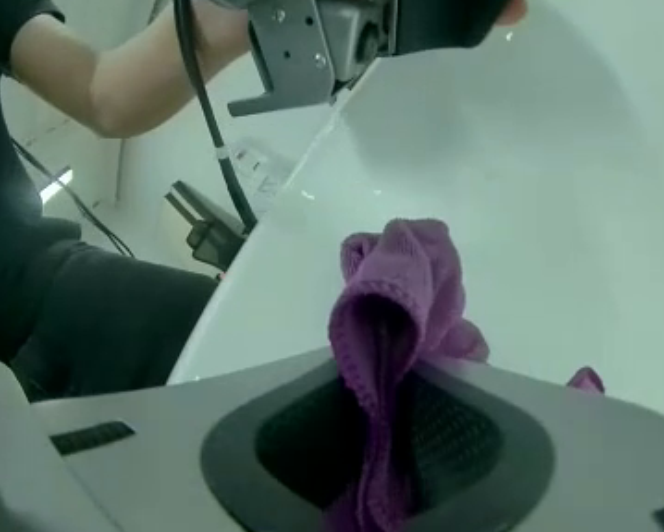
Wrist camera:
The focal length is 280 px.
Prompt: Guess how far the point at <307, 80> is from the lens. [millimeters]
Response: Close to 98 millimeters.

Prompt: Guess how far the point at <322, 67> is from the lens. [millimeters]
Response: Close to 92 millimeters.

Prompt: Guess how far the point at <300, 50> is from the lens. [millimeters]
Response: Close to 89 millimeters.

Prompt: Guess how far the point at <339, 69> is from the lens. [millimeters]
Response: Close to 92 millimeters.

